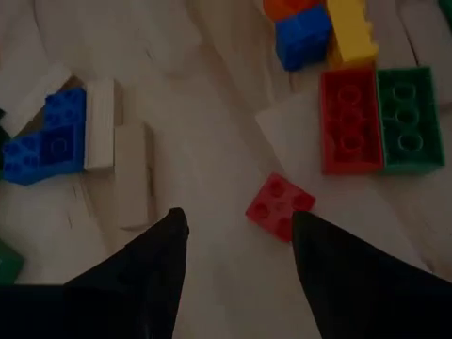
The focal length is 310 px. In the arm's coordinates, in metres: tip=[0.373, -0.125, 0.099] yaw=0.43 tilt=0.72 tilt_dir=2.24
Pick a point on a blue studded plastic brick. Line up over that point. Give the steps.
Blue studded plastic brick: at (66, 103)
Spot straight below the gripper: (263, 251)
Offset right in the image ≈ -0.142 m
Offset up in the image ≈ 0.112 m
Image right, in the arm's axes = (cos(yaw), sin(yaw)) = (cos(0.43), sin(0.43)) = (0.909, 0.417)
Image up, in the arm's axes = (-sin(yaw), cos(yaw)) = (-0.417, 0.909)
Move = offset right * image right + offset up * image up = -0.142 * (0.909, 0.417) + 0.112 * (-0.417, 0.909) = (-0.176, 0.043) m
Target = tip + move = (0.373, -0.125) + (-0.176, 0.043) = (0.197, -0.082) m
Length of the move = sqrt((-0.176)^2 + 0.043^2) = 0.181 m
Already lined up (within 0.02 m)? 0.181 >= 0.02, so no
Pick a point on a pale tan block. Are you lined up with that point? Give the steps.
Pale tan block: at (426, 24)
Spot straight below the gripper: (263, 251)
Offset right in the image ≈ 0.119 m
Offset up in the image ≈ 0.141 m
Image right, in the arm's axes = (cos(yaw), sin(yaw)) = (cos(0.43), sin(0.43)) = (0.909, 0.417)
Image up, in the arm's axes = (-sin(yaw), cos(yaw)) = (-0.417, 0.909)
Move = offset right * image right + offset up * image up = 0.119 * (0.909, 0.417) + 0.141 * (-0.417, 0.909) = (0.049, 0.178) m
Target = tip + move = (0.373, -0.125) + (0.049, 0.178) = (0.422, 0.053) m
Length of the move = sqrt(0.049^2 + 0.178^2) = 0.185 m
Lined up (within 0.02 m)? 0.185 >= 0.02, so no
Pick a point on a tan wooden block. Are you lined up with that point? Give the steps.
Tan wooden block: at (104, 89)
Spot straight below the gripper: (263, 251)
Offset right in the image ≈ -0.115 m
Offset up in the image ≈ 0.124 m
Image right, in the arm's axes = (cos(yaw), sin(yaw)) = (cos(0.43), sin(0.43)) = (0.909, 0.417)
Image up, in the arm's axes = (-sin(yaw), cos(yaw)) = (-0.417, 0.909)
Move = offset right * image right + offset up * image up = -0.115 * (0.909, 0.417) + 0.124 * (-0.417, 0.909) = (-0.156, 0.065) m
Target = tip + move = (0.373, -0.125) + (-0.156, 0.065) = (0.217, -0.060) m
Length of the move = sqrt((-0.156)^2 + 0.065^2) = 0.169 m
Lined up (within 0.02 m)? 0.169 >= 0.02, so no
